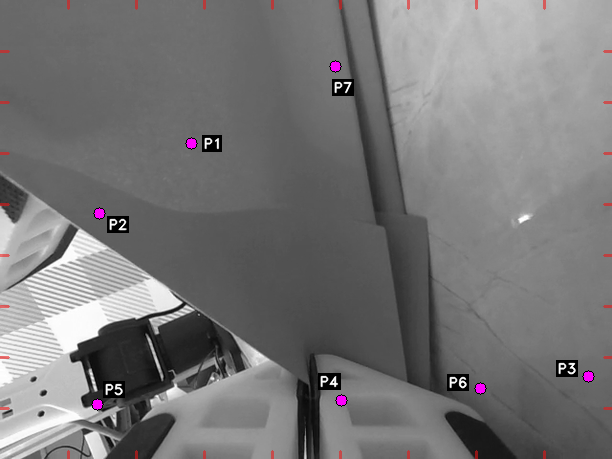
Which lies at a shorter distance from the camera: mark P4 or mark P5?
It looks like mark P4 is nearer.
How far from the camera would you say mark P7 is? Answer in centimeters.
6.5 centimetres, roughly.
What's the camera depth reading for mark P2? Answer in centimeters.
Somewhere near 6.3 centimetres.
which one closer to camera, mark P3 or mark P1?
Pretty sure it's mark P3.
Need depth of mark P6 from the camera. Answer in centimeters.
It's about 6.7 centimetres away.
